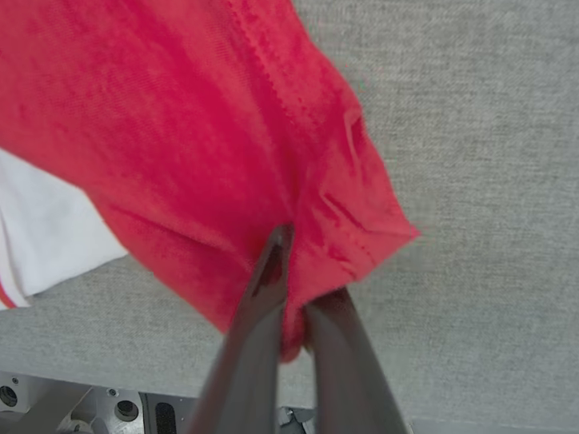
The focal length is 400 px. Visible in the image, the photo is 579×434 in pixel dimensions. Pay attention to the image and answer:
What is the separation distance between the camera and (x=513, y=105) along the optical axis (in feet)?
0.322

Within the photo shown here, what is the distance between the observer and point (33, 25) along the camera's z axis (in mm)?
92

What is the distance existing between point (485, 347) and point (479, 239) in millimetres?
35

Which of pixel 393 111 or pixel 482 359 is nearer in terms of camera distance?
pixel 393 111

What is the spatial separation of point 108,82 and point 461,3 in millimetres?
90

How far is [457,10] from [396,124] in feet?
0.101

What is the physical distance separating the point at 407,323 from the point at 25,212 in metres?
0.119

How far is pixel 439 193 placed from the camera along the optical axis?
0.106 metres

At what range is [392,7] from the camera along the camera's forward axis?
3.75 inches

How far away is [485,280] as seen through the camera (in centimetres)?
11.1

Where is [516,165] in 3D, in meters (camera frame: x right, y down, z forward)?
(0.059, -0.013, 0.102)

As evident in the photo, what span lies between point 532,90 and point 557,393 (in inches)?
3.73

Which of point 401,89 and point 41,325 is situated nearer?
point 401,89

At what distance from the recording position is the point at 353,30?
9.6 cm

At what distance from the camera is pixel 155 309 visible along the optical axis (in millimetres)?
128

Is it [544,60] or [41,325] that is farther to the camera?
[41,325]

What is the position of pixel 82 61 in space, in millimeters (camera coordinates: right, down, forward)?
(-52, -39, 95)

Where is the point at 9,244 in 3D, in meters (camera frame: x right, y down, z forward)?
(-0.087, 0.008, 0.119)

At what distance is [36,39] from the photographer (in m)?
0.093

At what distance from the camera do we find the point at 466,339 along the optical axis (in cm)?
11.8
